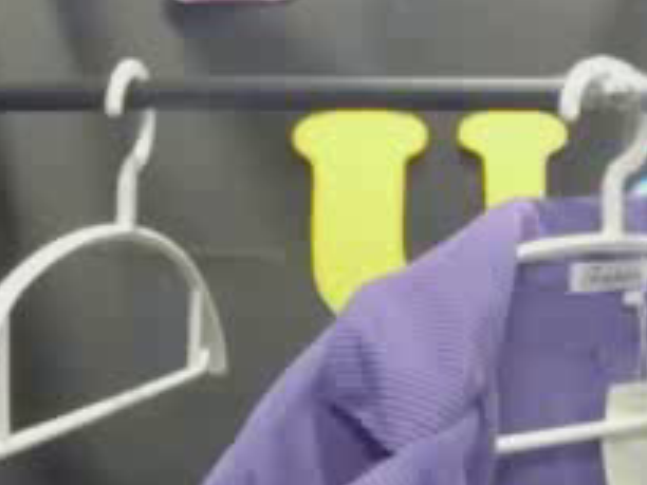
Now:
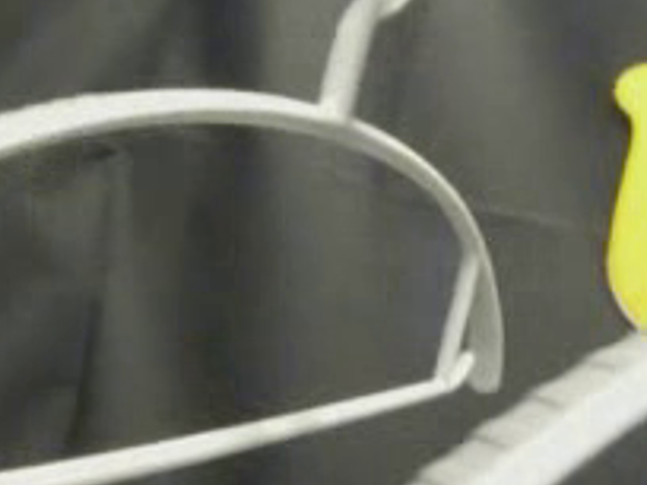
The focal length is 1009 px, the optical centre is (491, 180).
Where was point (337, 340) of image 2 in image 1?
[122, 375]
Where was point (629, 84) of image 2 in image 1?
[305, 132]
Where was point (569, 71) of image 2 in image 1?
[257, 134]
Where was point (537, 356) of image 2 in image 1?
[268, 351]
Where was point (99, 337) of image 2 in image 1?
out of view
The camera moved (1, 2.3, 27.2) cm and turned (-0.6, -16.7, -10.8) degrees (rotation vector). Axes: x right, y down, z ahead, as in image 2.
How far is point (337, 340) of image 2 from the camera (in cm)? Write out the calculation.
Match in image 1: (122, 375)
Lens distortion: too large to triangulate
Depth by eye ≈ 95.7 cm
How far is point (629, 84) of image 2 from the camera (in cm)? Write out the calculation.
Match in image 1: (305, 132)
Lens distortion: too large to triangulate
Depth by eye ≈ 101.3 cm
